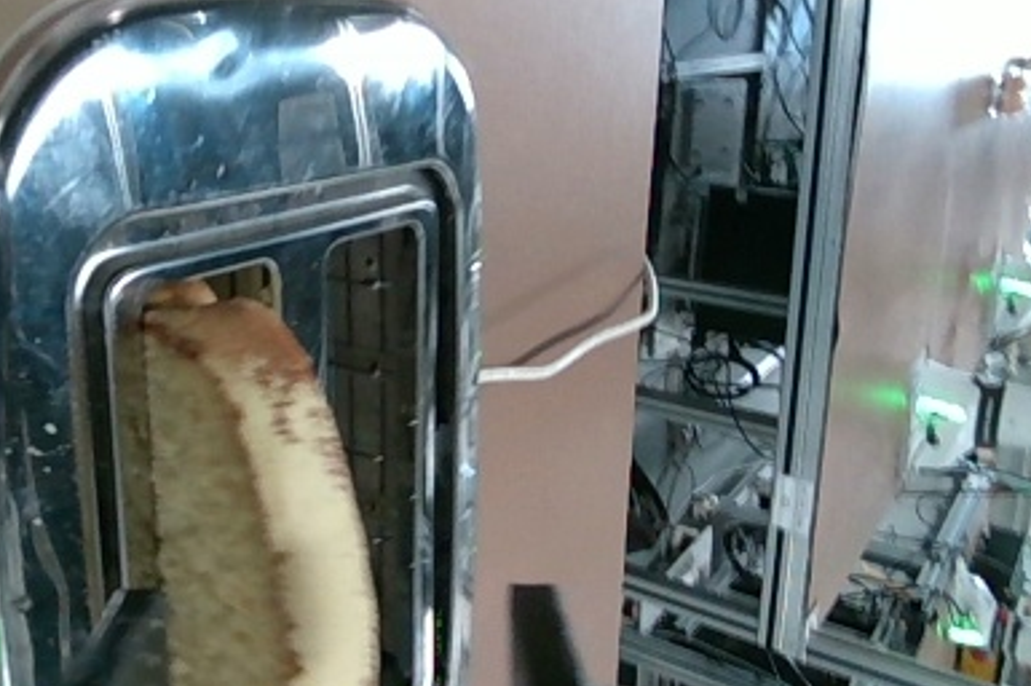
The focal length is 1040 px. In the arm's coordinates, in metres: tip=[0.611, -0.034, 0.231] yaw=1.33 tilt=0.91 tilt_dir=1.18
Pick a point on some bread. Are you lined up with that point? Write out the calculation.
Bread: at (247, 547)
Where the gripper would land if lowered vertically: (262, 597)
Offset right in the image ≈ 0.001 m
Offset up in the image ≈ 0.007 m
Image right, in the arm's axes = (cos(yaw), sin(yaw)) = (cos(1.33), sin(1.33)) = (0.238, 0.971)
Image up, in the arm's axes = (-sin(yaw), cos(yaw)) = (-0.971, 0.238)
Move = offset right × image right + offset up × image up = 0.001 × (0.238, 0.971) + 0.007 × (-0.971, 0.238) = (-0.007, 0.003) m
New position = tip + move = (0.611, -0.034) + (-0.007, 0.003) = (0.604, -0.031) m
Distance to move = √((-0.007)² + 0.003²) = 0.008 m
Lined up (within 0.02 m)? 0.008 < 0.02, so yes
